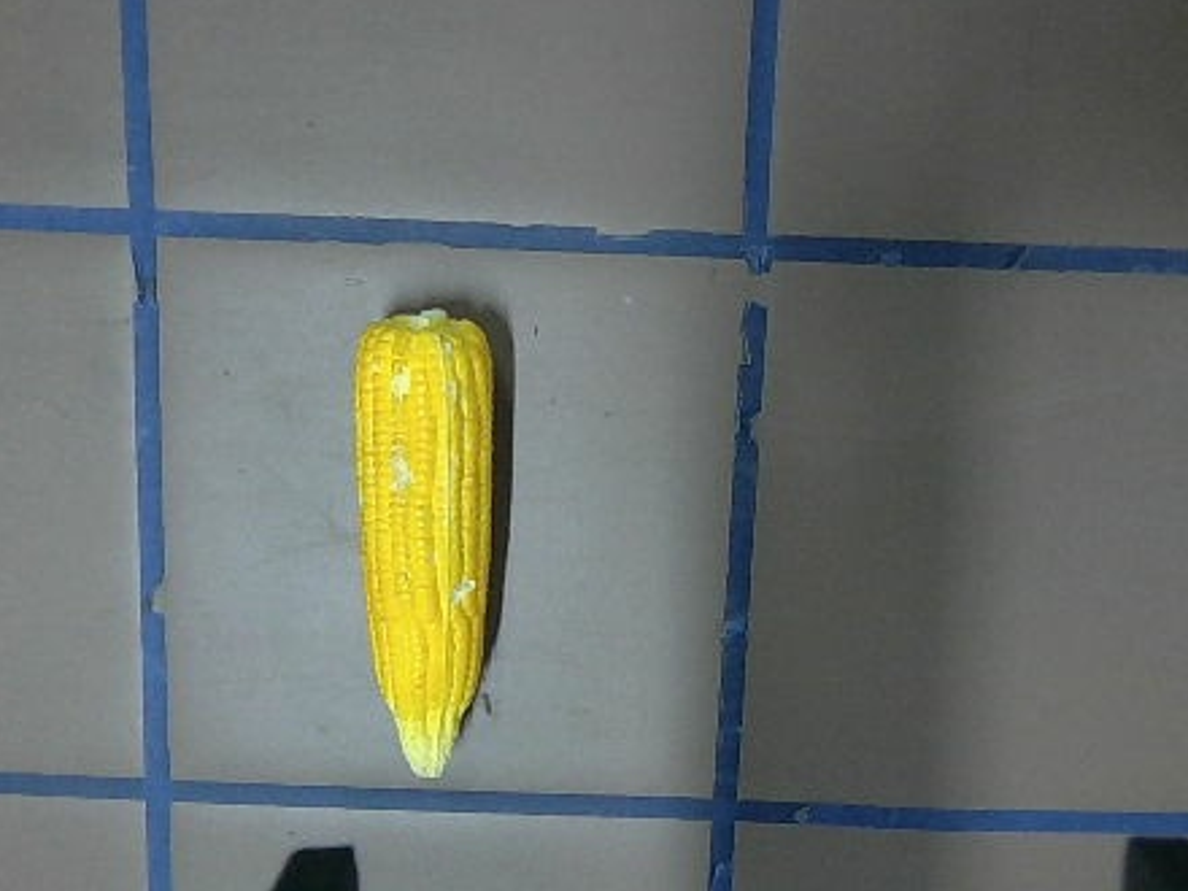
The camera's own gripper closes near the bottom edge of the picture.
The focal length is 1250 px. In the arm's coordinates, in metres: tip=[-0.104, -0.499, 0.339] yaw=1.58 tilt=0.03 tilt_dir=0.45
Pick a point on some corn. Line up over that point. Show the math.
Corn: pixel (425, 376)
Going straight down, the gripper lands at: (659, 446)
Offset right in the picture: about -0.085 m
Offset up in the picture: about 0.035 m
Picture right, in the arm's axes = (cos(yaw), sin(yaw)) = (cos(1.58), sin(1.58)) = (-0.009, 1.000)
Picture up, in the arm's axes = (-sin(yaw), cos(yaw)) = (-1.000, -0.009)
Move = offset right * picture right + offset up * picture up = -0.085 * (-0.009, 1.000) + 0.035 * (-1.000, -0.009) = (-0.034, -0.085) m
Target = tip + move = (-0.104, -0.499) + (-0.034, -0.085) = (-0.138, -0.584) m
Length of the move = sqrt((-0.034)^2 + (-0.085)^2) = 0.092 m
Lined up to begin with (within 0.02 m)? 0.092 >= 0.02, so no
